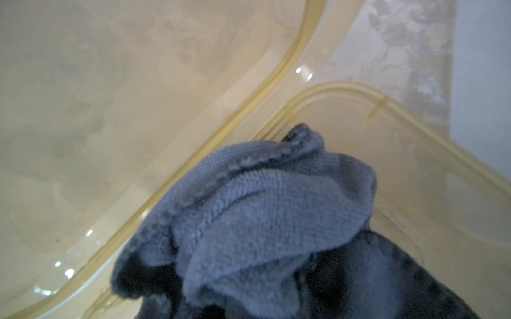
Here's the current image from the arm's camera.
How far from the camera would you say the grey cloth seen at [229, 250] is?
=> That's 2.2 inches.
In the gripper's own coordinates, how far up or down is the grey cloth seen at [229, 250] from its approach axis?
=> Go 1.6 inches up.
